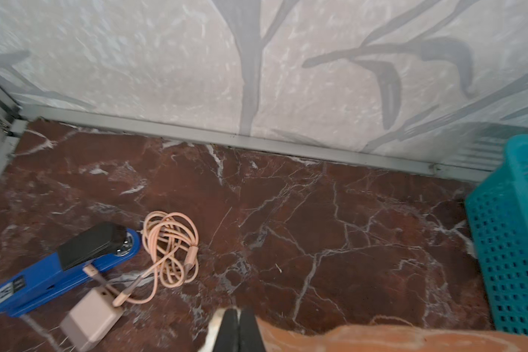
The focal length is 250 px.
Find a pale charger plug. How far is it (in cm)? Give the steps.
Position in the image: (89, 324)
Opposite edges: (76, 303), (106, 333)
Span in pixels = sqrt((106 - 76)^2 + (333 - 303)^2) = 42 px
Real span ≈ 4.4 cm
Distance = focal length * real span / span in pixels = 250 * 4.4 / 42 = 26.2 cm
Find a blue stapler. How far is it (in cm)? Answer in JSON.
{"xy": [58, 268], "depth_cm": 26.2}
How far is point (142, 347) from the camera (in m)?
0.283
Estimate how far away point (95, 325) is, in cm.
26.4
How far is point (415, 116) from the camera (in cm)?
34.5
